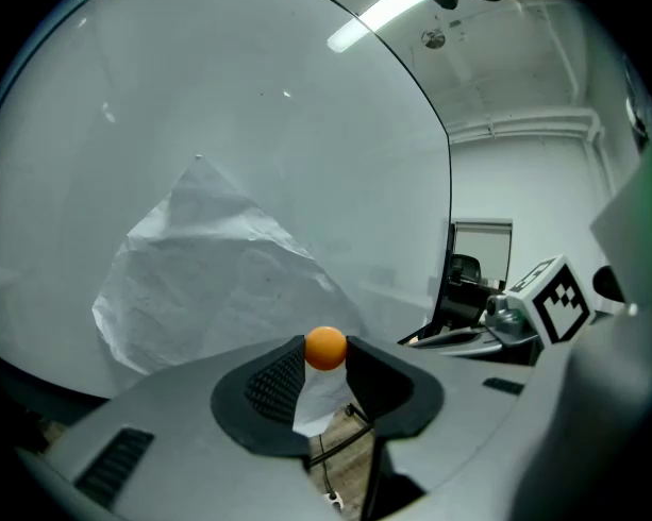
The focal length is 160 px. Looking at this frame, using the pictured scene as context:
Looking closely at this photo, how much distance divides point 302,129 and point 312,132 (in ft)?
0.04

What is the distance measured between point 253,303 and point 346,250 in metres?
0.14

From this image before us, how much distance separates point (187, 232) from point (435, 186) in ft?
2.01

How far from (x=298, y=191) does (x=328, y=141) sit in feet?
0.28

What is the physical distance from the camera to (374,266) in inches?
10.67

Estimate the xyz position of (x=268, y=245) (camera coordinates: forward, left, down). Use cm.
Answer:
(15.8, 5.9, -1.6)

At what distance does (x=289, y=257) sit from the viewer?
0.568ft

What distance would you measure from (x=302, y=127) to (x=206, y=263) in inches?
7.22

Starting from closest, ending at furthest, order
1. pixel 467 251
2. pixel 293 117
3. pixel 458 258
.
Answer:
1. pixel 293 117
2. pixel 458 258
3. pixel 467 251

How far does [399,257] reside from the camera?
1.058 ft

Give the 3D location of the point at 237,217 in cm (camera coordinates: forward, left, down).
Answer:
(13.8, 8.4, -4.1)

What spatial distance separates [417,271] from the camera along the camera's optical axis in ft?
1.30

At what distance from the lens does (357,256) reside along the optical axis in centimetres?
23.9

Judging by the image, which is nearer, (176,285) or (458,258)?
(176,285)

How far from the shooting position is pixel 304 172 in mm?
171

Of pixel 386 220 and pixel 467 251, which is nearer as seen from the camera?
pixel 386 220

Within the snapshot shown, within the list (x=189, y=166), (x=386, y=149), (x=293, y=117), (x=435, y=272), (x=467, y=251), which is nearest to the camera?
(x=189, y=166)

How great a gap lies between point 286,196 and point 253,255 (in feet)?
0.24

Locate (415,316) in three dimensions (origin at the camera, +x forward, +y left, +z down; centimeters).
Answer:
(43.7, -27.0, 17.0)

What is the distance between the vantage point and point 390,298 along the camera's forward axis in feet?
1.06

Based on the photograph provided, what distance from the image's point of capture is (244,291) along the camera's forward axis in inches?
5.98

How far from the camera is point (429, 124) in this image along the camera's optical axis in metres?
0.40
